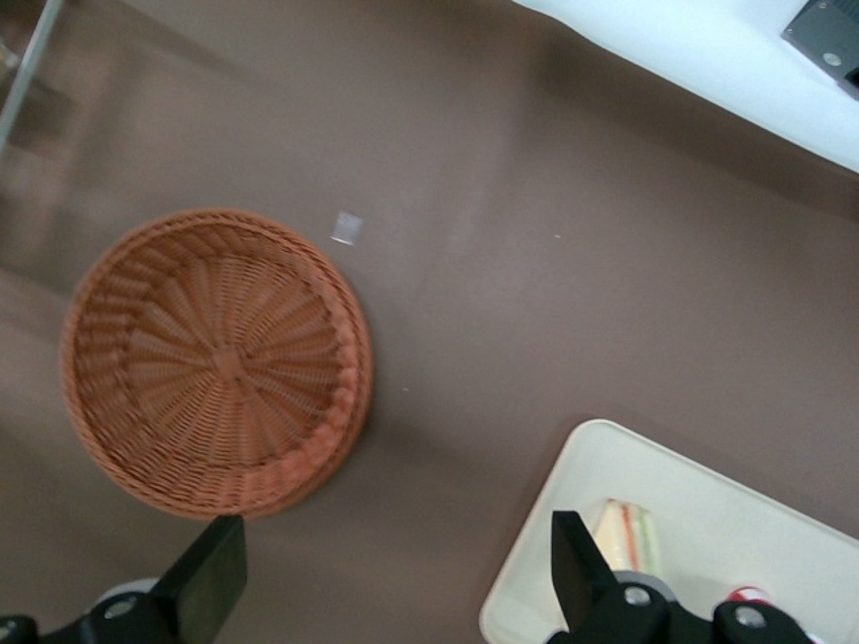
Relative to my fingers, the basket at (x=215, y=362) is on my left.
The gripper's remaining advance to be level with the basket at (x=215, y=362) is 36.8 centimeters.
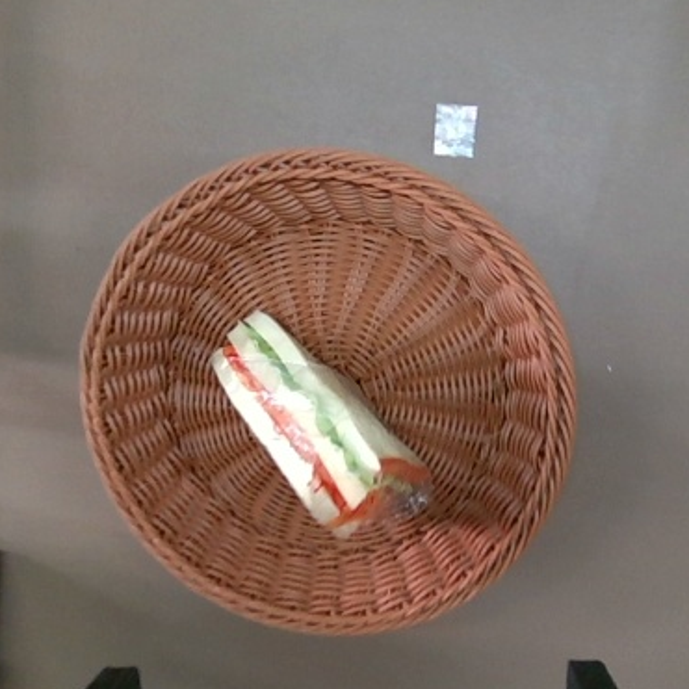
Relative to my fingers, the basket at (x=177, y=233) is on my left.
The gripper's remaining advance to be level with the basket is 26.3 centimeters.
